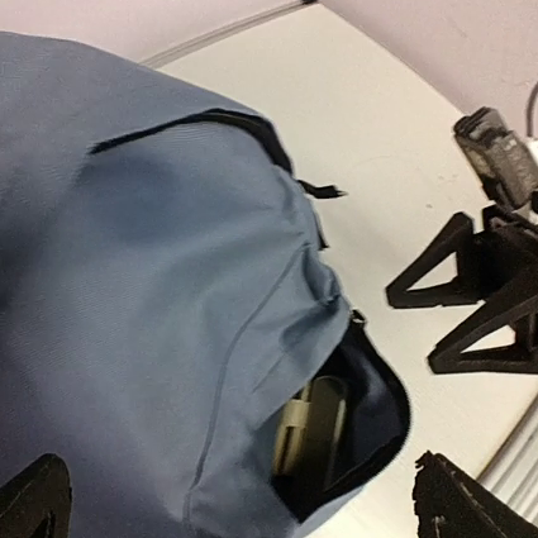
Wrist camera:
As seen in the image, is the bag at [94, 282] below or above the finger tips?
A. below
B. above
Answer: B
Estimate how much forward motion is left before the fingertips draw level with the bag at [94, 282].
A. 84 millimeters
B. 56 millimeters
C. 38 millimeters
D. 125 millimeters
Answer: A
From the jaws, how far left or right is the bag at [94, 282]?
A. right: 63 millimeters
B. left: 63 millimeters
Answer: B
